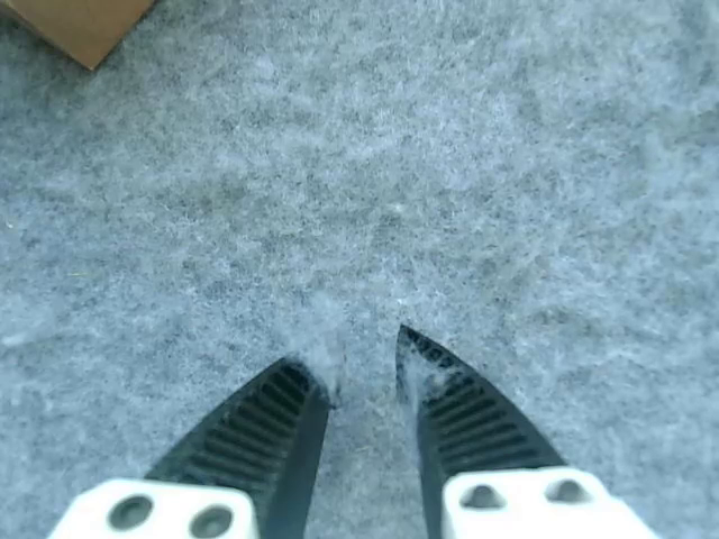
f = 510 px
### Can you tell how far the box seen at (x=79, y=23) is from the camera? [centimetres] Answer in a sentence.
The box seen at (x=79, y=23) sits about 13.0cm away.

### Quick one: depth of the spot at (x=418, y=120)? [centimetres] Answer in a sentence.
That's 13.7cm.

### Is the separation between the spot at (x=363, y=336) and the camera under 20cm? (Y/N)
Y.

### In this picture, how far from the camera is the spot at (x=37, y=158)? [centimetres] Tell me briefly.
Roughly 14.5cm.

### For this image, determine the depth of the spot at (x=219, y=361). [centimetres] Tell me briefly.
Estimated at 13.7cm.

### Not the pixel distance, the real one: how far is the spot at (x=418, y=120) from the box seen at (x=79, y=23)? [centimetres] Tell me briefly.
9.1cm or so.

